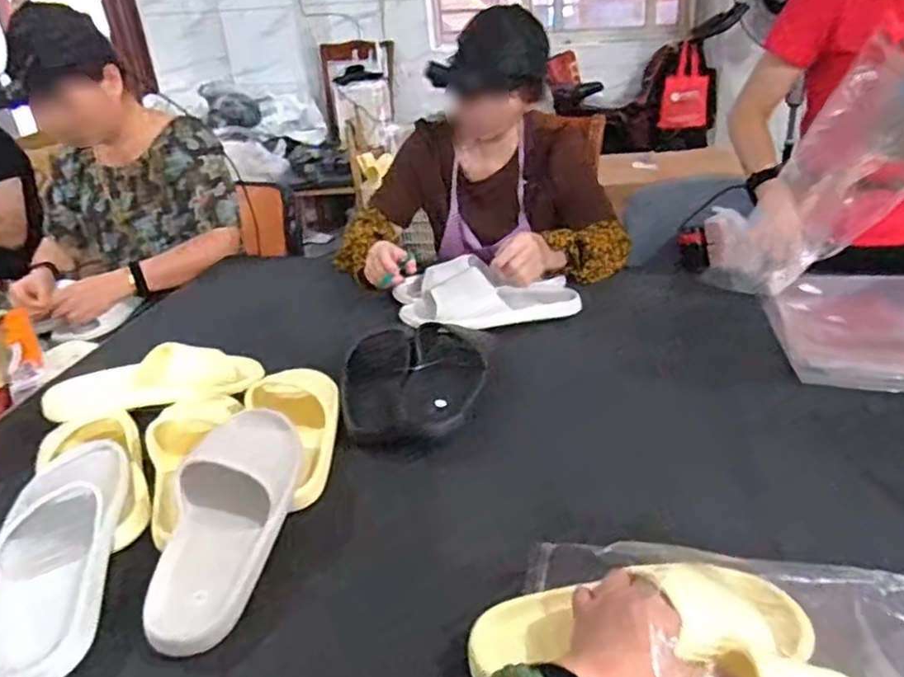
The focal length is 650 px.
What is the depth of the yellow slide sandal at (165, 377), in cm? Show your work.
Edges: (41, 400), (261, 365)
Actual span ~ 29.4 cm
Apparent span = sqrt((261 - 41)**2 + (400 - 365)**2) = 223 px
Distance = focal length * actual span / apparent span = 650 * 29.4 / 223 = 85.7 cm
